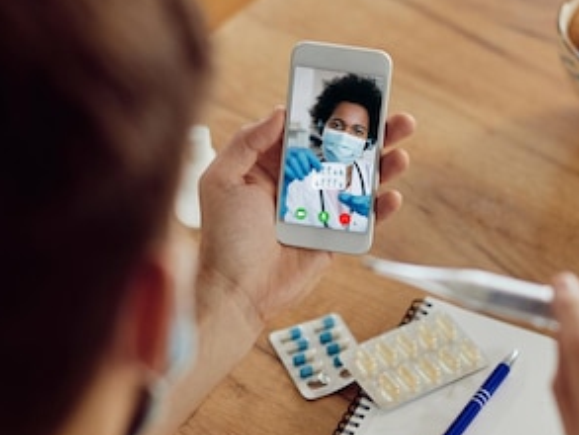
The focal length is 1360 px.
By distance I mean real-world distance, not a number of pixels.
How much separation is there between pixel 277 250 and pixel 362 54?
175 mm

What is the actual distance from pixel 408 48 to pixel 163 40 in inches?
32.8

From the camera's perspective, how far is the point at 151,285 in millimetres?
572

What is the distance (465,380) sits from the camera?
1033 mm

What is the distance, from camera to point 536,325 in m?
1.08

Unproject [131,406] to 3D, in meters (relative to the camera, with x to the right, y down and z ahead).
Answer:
(-0.08, 0.09, 0.64)

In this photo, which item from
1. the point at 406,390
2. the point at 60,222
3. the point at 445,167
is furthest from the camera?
the point at 445,167

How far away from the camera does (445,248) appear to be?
115cm

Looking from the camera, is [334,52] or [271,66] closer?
[334,52]

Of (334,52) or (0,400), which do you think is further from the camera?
(334,52)

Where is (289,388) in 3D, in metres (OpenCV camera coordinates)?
(0.00, 0.13, 1.05)

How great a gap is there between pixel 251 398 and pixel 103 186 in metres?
0.55

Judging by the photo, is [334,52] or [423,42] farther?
[423,42]

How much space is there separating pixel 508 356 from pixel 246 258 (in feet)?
0.72

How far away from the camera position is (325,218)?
1101mm

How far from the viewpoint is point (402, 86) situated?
4.29 ft

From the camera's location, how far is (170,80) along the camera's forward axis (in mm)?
538

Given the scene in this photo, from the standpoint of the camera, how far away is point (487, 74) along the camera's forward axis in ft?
4.33

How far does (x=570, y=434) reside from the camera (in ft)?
2.44

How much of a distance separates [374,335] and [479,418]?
0.39ft

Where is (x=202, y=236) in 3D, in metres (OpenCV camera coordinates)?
(-0.07, 0.02, 1.10)

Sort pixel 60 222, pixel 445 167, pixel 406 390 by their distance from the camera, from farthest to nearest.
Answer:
pixel 445 167, pixel 406 390, pixel 60 222

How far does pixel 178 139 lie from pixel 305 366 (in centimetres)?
53
